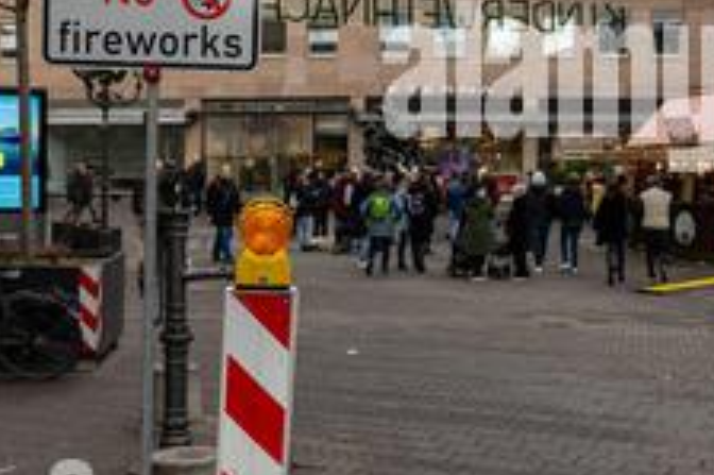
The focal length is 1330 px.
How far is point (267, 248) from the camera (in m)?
5.469
